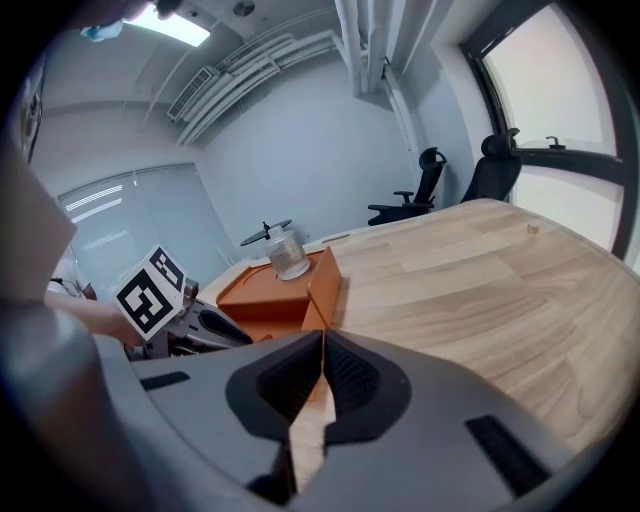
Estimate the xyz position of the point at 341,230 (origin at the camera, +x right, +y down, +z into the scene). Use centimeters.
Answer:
(27.6, -36.4, 216.1)

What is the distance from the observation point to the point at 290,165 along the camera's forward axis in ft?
6.09

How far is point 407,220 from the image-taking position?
0.50 metres

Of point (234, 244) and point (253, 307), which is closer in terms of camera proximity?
point (253, 307)

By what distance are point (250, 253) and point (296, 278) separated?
264.9cm

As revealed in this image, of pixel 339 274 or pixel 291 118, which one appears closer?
pixel 339 274

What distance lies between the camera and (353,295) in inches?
10.79

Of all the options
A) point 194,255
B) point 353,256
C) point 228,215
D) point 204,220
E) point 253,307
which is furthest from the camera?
point 228,215

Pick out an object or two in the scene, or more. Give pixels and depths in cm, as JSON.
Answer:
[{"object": "orange box", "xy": [276, 295], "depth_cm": 23.7}]

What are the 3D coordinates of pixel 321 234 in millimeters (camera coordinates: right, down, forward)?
(-15, -316, 2244)

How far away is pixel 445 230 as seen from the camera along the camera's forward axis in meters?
0.34

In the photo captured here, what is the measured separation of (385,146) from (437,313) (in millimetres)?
2064

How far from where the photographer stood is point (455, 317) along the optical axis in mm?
154

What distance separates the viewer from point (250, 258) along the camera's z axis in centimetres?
219.3

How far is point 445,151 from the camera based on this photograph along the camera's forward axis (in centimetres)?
92.6

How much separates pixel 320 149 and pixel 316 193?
58.3cm

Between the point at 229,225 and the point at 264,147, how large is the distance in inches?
55.72

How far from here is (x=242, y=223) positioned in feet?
7.67
